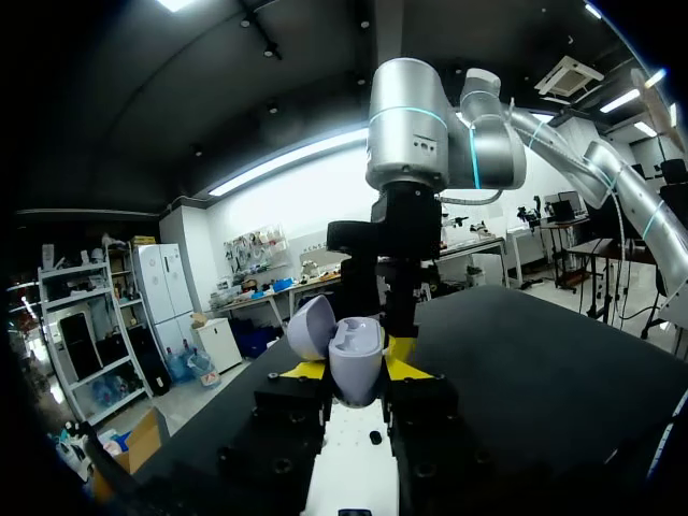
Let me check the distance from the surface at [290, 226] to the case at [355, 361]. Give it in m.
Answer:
The estimated distance from the case at [355, 361] to the surface at [290, 226] is 3.37m.
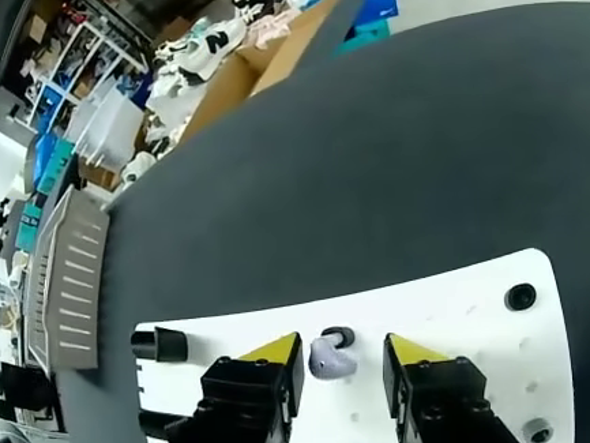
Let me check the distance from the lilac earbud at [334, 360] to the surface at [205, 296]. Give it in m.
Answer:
The estimated distance from the surface at [205, 296] to the lilac earbud at [334, 360] is 0.13m.
